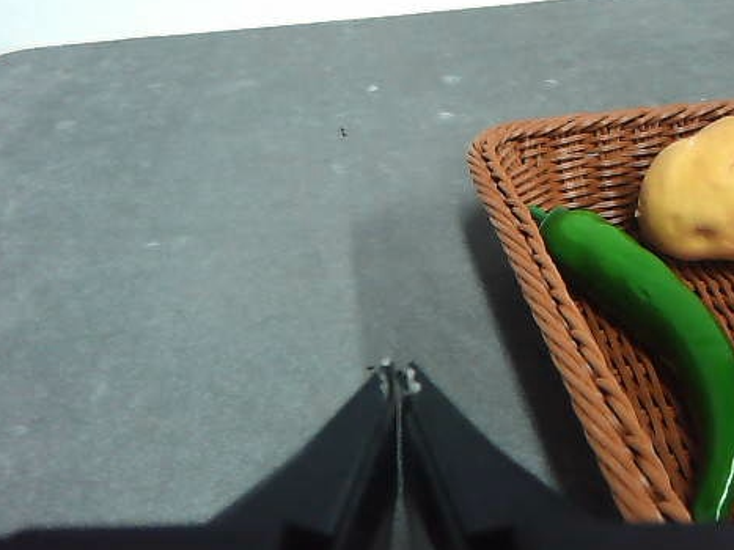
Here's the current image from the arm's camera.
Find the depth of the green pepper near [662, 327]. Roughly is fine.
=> I'd say 0.26 metres.
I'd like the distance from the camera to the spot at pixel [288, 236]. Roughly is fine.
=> Looks like 0.39 metres.
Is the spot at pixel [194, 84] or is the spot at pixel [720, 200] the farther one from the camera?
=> The spot at pixel [194, 84] lies farther out.
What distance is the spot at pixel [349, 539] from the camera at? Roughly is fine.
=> The camera is 0.08 metres from the spot at pixel [349, 539].
